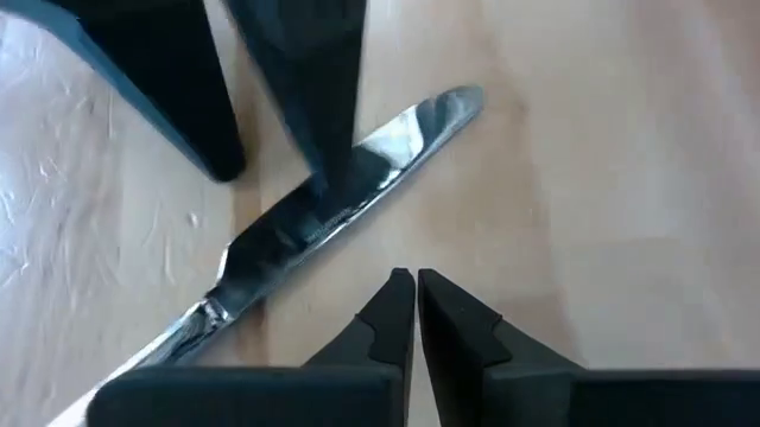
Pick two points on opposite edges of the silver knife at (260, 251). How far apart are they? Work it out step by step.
Actual size ≈ 2.0 cm
Endpoints: (243, 231), (283, 278)
Size in pixels = √((283 - 243)² + (278 - 231)²) = 62 px
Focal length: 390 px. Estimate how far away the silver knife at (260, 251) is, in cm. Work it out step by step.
Distance from the camera = focal length · actual size / size in pixels = 390 · 2.0 / 62 = 12.6 cm
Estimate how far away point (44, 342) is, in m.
0.110
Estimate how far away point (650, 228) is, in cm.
13.0
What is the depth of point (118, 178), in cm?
12.4
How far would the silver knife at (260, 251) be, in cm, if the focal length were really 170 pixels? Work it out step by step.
Distance from the camera = focal length · actual size / size in pixels = 170 · 2.0 / 62 = 5.5 cm
